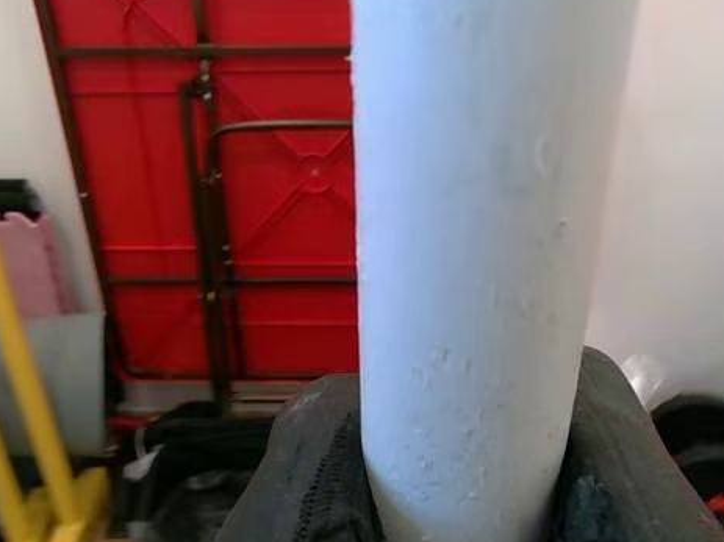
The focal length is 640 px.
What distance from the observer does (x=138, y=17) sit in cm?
96.3

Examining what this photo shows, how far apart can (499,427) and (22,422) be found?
3.619ft

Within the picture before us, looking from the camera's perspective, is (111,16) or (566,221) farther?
(111,16)

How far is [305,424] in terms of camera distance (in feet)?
0.237

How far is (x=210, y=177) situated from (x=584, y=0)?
100.3 cm

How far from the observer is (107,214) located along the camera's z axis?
42.72 inches

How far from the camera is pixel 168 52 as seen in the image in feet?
3.216

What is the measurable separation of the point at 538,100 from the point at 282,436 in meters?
0.045

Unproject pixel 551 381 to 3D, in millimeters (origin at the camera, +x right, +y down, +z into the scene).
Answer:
(18, 11, 61)

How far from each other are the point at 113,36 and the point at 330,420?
3.421 feet

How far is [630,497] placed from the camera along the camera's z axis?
0.196 ft

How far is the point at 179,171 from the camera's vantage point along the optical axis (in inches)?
41.46

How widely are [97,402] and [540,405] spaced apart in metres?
1.085

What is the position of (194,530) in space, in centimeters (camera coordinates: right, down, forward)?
(-22.8, 35.4, 85.5)

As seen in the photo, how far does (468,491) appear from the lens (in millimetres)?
63

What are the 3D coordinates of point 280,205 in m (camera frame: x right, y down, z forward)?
(-0.134, -0.108, 1.067)

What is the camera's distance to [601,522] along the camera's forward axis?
0.060 metres

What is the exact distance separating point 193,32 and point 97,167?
0.898 feet

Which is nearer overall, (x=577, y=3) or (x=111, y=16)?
(x=577, y=3)

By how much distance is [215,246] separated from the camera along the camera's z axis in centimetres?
105.9

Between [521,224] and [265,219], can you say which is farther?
[265,219]
